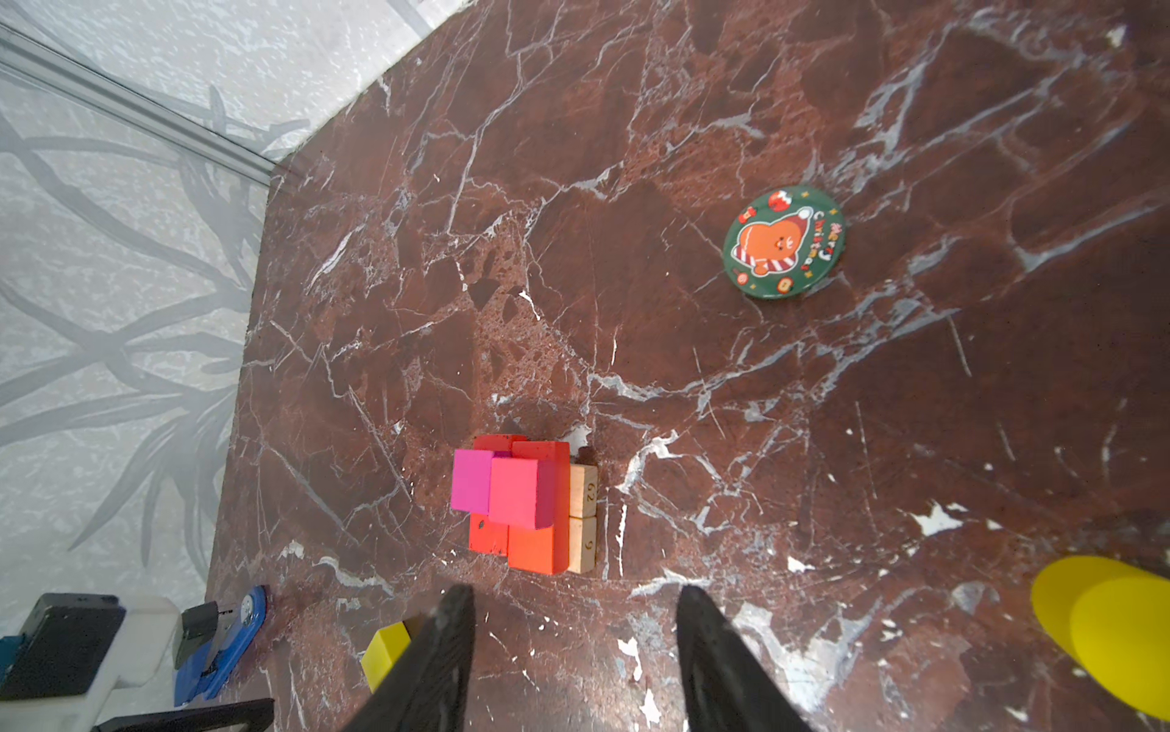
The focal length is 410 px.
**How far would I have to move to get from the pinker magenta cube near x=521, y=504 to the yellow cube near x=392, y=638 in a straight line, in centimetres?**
~17.3 centimetres

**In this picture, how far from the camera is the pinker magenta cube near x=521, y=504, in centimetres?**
~19.7 centimetres

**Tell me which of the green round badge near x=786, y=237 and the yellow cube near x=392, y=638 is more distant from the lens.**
the yellow cube

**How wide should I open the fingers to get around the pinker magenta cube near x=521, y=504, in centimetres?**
~3.4 centimetres

